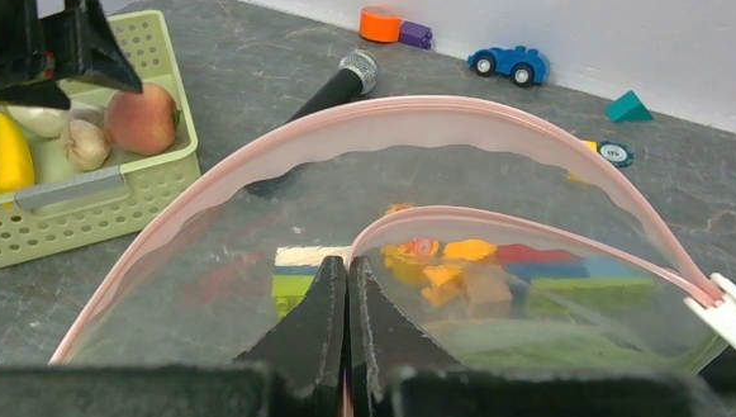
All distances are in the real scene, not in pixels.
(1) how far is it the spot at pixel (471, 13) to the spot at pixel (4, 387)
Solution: approx. 73.2 cm
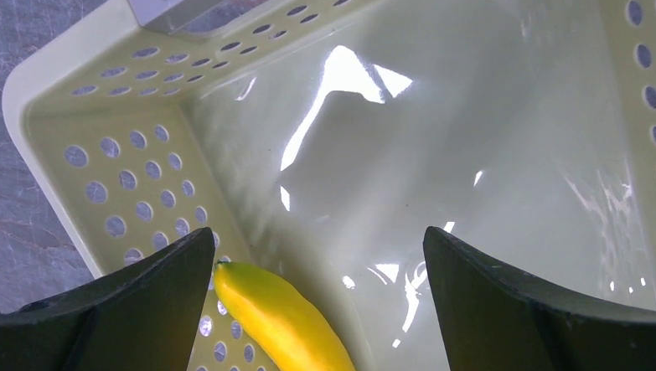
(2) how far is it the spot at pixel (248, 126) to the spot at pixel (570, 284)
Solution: approx. 17.7 cm
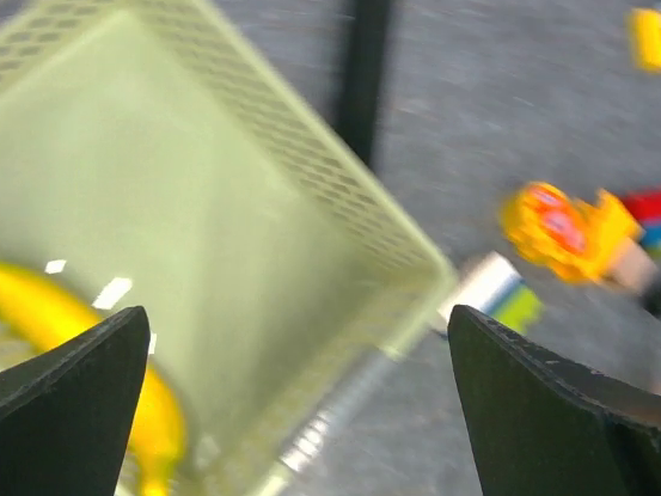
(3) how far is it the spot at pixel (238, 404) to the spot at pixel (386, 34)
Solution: approx. 27.8 cm
